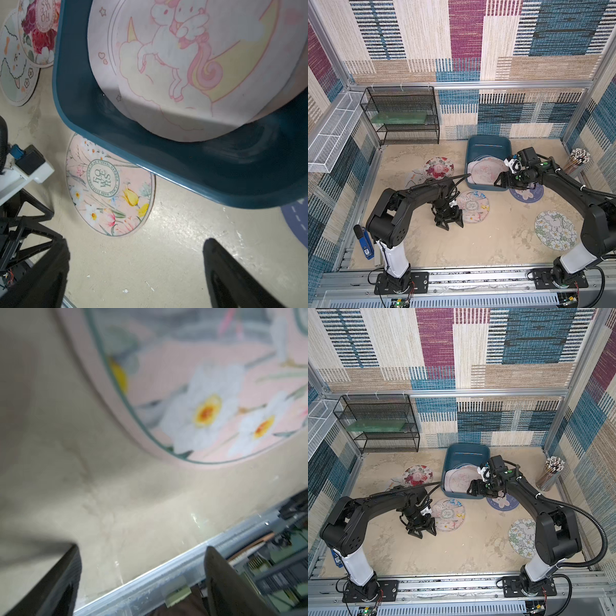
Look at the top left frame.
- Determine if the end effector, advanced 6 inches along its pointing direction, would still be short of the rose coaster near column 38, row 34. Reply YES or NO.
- YES.
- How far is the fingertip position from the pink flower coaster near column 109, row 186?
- Roughly 0.181 meters.
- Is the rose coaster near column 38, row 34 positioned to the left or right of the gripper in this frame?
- That's left.
